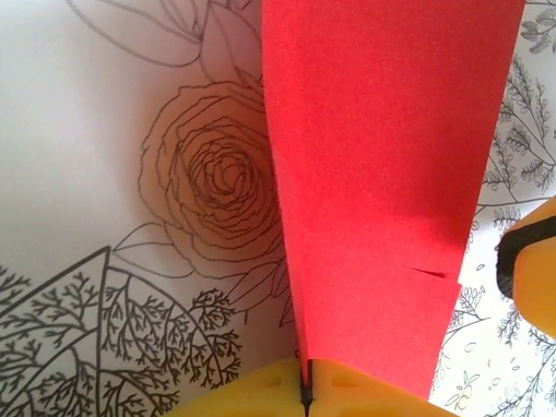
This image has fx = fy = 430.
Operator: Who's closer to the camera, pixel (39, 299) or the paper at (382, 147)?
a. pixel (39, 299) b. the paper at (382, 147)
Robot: a
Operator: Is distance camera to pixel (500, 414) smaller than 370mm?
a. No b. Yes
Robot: b
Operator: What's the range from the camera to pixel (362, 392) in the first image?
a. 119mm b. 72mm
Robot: b
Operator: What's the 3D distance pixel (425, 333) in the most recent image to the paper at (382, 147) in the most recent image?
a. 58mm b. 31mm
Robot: a
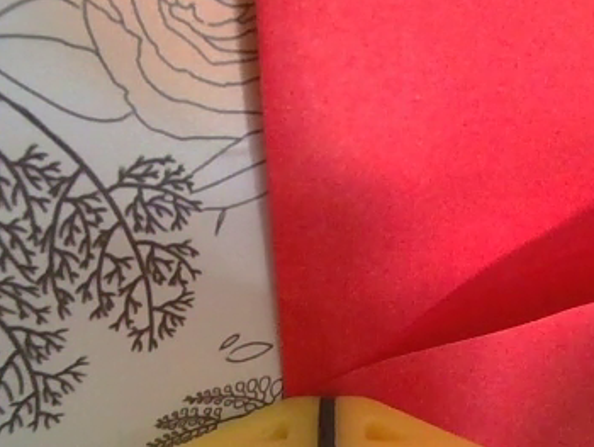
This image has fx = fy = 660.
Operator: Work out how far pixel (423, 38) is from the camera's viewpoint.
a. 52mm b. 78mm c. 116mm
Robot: b
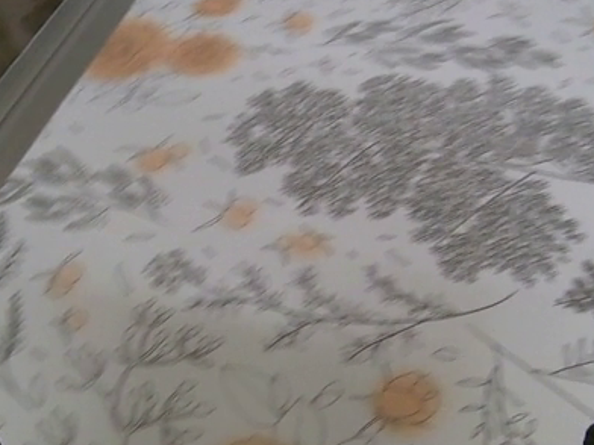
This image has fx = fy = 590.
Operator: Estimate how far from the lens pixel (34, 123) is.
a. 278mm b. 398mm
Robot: a
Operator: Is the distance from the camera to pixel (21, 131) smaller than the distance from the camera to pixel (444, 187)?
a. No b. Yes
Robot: a
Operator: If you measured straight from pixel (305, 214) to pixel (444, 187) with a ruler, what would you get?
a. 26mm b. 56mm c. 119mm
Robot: b
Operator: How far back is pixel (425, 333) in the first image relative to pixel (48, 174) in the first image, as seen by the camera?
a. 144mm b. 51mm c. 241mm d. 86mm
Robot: b
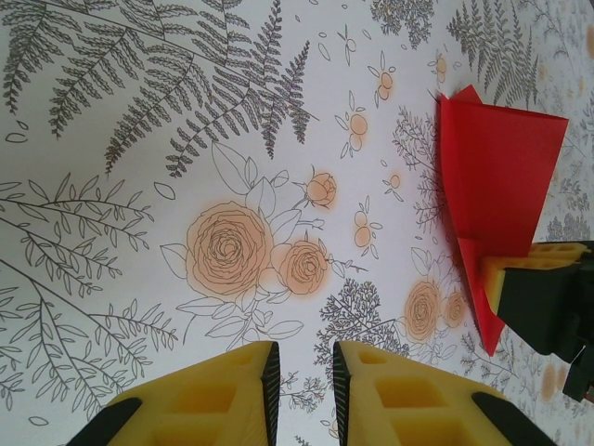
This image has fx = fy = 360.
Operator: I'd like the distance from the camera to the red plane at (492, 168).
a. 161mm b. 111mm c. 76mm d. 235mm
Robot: d
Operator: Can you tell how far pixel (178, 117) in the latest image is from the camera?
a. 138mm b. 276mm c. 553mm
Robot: a
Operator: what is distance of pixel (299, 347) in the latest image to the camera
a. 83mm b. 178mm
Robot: b
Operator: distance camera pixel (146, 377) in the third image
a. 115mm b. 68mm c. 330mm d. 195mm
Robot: d
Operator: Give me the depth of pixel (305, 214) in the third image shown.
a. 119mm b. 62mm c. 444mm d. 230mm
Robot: d
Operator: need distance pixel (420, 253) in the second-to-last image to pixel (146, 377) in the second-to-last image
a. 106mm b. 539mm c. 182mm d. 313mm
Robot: a
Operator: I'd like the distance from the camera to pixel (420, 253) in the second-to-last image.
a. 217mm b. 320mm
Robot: a
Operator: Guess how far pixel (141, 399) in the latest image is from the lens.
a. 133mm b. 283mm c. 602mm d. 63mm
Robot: d
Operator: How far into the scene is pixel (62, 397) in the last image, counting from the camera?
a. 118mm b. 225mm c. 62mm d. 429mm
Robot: a
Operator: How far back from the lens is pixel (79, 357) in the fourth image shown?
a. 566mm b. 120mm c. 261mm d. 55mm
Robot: b
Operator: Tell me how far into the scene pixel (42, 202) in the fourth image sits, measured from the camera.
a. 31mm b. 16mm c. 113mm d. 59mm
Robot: c
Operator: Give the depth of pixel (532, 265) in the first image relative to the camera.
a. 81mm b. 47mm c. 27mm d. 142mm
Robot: a
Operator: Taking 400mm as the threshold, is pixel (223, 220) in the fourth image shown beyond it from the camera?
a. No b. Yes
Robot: a
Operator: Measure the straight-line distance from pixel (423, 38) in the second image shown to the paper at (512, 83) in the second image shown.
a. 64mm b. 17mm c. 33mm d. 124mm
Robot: b
